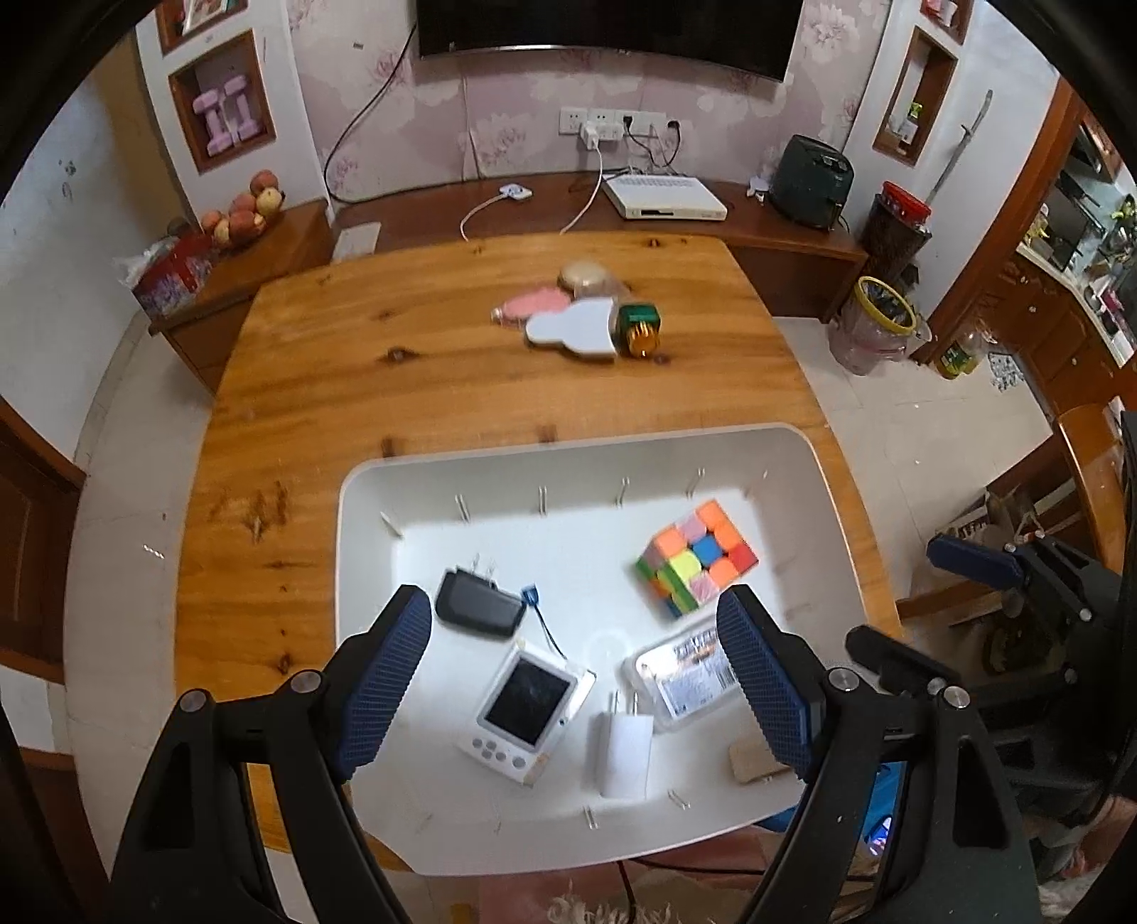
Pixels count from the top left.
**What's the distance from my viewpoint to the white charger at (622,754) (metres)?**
0.210 metres.

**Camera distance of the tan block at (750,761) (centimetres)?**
21.6 centimetres.

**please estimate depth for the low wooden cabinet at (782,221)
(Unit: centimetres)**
110.3 centimetres.

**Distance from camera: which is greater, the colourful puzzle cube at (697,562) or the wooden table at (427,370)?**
The wooden table.

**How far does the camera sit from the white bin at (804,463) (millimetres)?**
271 millimetres.

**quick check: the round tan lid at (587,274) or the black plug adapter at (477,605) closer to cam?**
The black plug adapter.

